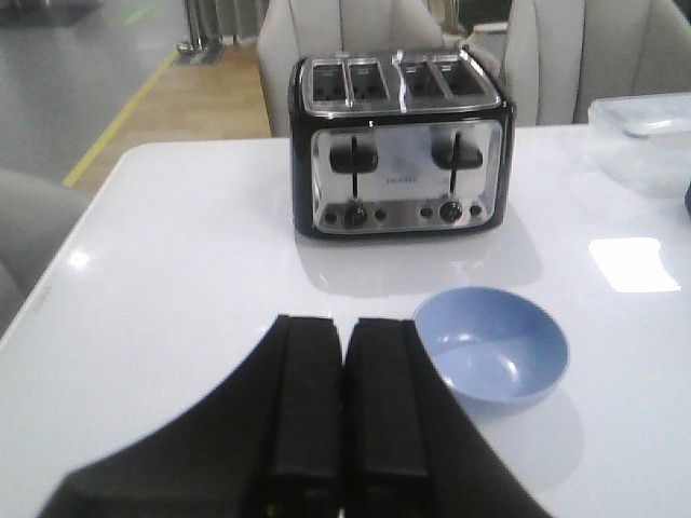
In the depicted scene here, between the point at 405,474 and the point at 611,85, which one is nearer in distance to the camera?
the point at 405,474

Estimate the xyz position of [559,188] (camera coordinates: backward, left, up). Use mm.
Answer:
(-733, -294, 64)

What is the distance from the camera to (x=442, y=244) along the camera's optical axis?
64.1cm

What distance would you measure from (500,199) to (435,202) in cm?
7.5

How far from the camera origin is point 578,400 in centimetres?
46.1

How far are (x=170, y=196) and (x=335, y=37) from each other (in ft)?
2.516

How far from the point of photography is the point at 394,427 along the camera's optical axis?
8.0cm

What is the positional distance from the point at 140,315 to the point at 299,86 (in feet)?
1.023

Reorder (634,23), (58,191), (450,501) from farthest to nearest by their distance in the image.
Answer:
(634,23) → (58,191) → (450,501)

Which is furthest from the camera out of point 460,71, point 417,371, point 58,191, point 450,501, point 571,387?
point 58,191

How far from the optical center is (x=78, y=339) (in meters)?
0.536

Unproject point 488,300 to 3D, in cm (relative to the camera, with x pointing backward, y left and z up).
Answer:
(-50.3, -13.5, -6.2)

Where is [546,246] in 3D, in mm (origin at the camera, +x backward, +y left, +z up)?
(-632, -238, -14)

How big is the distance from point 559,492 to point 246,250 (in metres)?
0.411

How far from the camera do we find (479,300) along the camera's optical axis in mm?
504

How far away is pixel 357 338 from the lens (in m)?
0.105

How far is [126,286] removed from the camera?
598 mm

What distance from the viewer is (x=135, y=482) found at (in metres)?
0.062

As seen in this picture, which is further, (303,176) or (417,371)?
(303,176)

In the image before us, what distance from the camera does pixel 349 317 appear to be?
0.547 metres

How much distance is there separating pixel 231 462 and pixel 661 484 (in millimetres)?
446

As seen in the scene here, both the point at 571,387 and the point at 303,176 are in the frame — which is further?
the point at 303,176

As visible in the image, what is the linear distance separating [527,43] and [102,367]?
111.9cm
